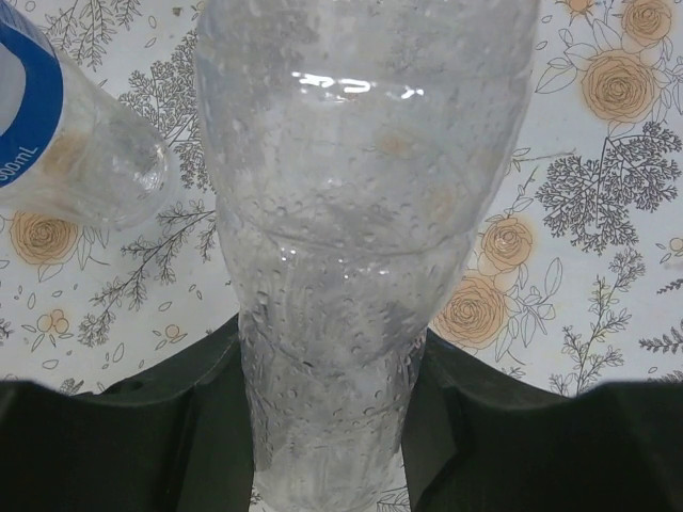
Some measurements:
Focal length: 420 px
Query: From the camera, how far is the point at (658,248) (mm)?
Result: about 220 millimeters
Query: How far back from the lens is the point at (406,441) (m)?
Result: about 0.10 meters
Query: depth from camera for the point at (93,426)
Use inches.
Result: about 2 inches
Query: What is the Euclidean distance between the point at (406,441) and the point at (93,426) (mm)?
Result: about 79 millimeters
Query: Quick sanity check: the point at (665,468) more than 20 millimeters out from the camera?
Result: yes
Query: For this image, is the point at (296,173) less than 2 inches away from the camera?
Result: no
